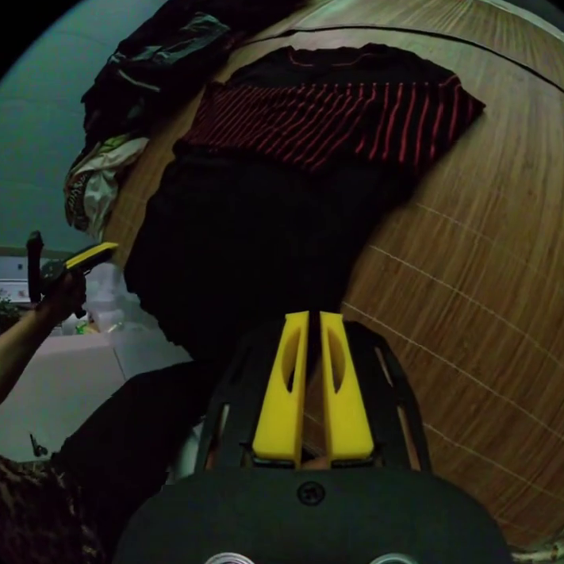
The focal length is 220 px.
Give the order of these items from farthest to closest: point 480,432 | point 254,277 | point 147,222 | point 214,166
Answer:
point 147,222 → point 214,166 → point 254,277 → point 480,432

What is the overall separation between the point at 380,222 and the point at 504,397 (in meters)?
0.225

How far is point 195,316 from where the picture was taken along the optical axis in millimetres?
325

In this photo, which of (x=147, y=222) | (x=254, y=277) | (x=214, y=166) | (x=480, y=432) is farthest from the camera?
(x=147, y=222)

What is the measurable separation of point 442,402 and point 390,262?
151 mm

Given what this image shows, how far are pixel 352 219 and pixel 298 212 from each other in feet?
0.221

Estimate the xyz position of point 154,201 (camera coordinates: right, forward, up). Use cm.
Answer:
(-28.4, 44.3, 18.4)

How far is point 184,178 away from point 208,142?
8.1 cm

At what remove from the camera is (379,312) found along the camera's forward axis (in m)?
0.201

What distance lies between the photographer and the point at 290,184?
27.5 cm

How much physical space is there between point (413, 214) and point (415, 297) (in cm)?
8.7

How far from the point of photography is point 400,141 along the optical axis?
0.654 ft

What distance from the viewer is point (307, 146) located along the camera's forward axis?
0.874ft

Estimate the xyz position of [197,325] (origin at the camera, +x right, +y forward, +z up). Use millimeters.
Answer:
(-131, 322, -62)

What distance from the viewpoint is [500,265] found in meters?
0.147

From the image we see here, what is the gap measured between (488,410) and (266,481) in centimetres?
23.5

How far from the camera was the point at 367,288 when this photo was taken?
211mm

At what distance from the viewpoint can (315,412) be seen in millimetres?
216

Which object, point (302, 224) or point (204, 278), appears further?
point (204, 278)

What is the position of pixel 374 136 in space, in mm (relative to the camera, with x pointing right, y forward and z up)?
(101, 223, 180)

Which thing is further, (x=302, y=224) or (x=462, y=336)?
(x=302, y=224)

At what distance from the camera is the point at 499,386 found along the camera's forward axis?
12.7 centimetres

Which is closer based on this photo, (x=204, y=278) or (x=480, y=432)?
(x=480, y=432)
